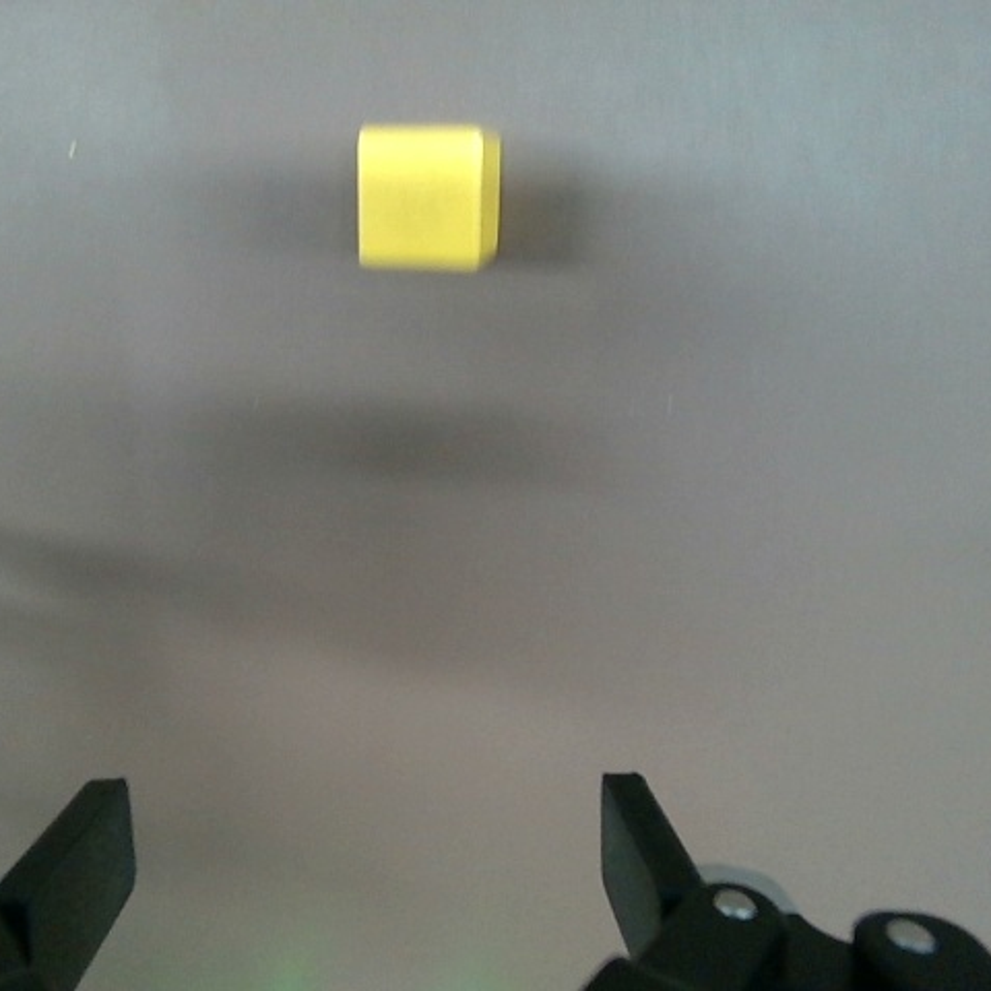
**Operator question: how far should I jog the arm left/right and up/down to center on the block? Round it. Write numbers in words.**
Right: one centimetre / up: sixteen centimetres.

